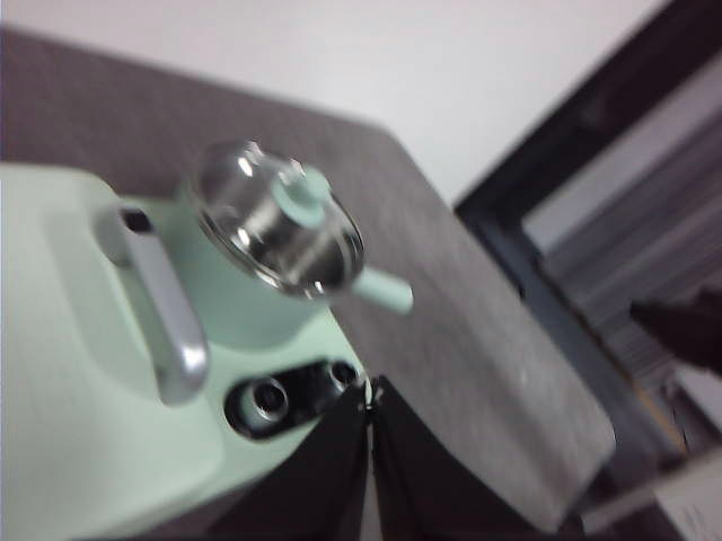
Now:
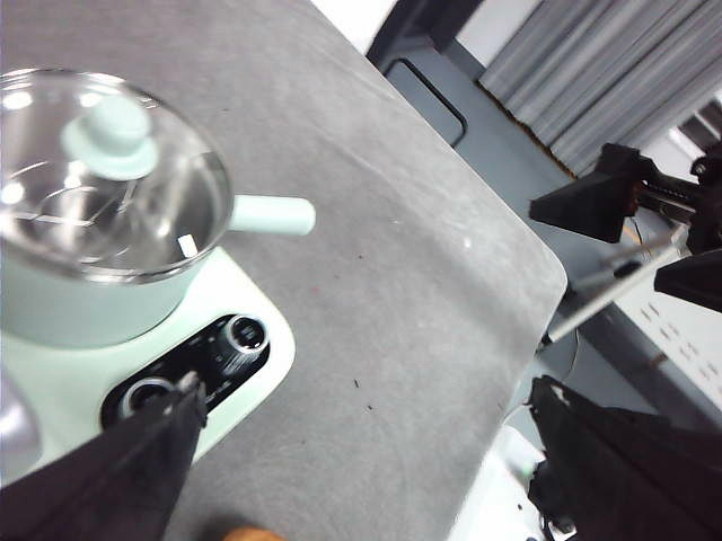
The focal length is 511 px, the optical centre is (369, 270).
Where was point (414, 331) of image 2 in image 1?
[467, 437]
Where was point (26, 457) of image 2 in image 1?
[192, 393]
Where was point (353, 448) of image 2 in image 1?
hidden
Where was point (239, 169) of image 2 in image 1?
hidden
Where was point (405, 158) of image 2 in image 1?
[475, 293]
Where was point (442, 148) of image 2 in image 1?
[508, 294]
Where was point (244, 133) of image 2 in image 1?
hidden
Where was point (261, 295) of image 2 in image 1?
[352, 354]
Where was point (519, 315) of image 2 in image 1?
[566, 456]
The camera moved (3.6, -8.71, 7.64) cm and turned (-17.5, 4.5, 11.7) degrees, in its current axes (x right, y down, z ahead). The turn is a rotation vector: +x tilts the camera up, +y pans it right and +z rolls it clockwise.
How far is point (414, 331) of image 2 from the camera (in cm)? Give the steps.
In image 1: (467, 437)
Lens distortion: small
Without the rotation = (467, 437) rotated by (17.5, -4.5, -11.7) degrees = (437, 258)
Shift in y = 258 - 331 = -73 px
Pixels from centre = 258 - 270 = -12 px
Depth = (focal length · move down - pixels from centre · move ahead) / shift = (511 · (-8.71) - (-12) · 7.64) / (-73) = (-4450.81 - (-91.68)) / (-73) = -4359.13 / (-73) = 59.7 cm
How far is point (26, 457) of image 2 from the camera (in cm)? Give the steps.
In image 1: (192, 393)
Lens distortion: small
Without the rotation = (192, 393) rotated by (17.5, -4.5, -11.7) degrees = (166, 274)
Shift in y = 274 - 457 = -183 px
Pixels from centre = 274 - 270 = 4 px
Depth = (focal length · move down - pixels from centre · move ahead) / shift = (511 · (-8.71) - 4 · 7.64) / (-183) = (-4450.81 - 30.56) / (-183) = -4481.37 / (-183) = 24.5 cm
